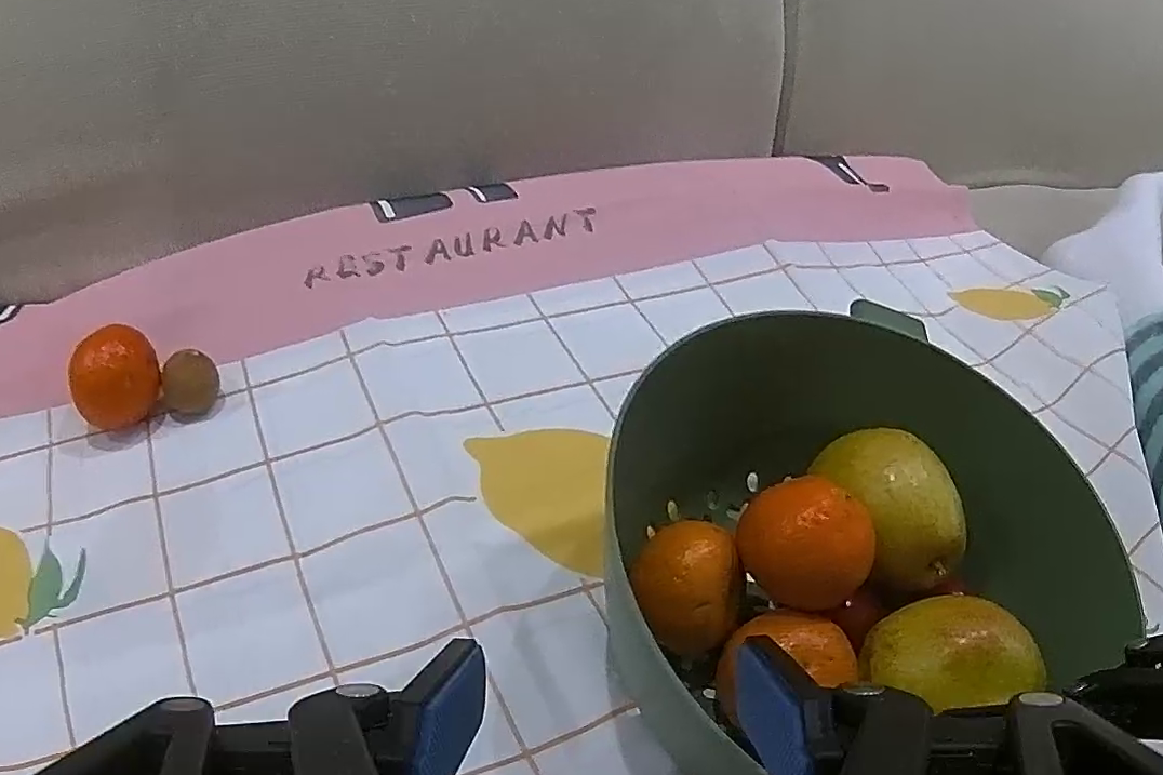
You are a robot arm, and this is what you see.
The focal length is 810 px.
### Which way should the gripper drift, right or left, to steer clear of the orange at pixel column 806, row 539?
Left

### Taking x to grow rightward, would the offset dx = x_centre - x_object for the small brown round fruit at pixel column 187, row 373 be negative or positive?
Positive

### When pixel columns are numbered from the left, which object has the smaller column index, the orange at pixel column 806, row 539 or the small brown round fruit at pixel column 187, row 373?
The small brown round fruit

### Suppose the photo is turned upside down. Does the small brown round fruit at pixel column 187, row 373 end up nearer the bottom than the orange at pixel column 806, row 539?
Yes

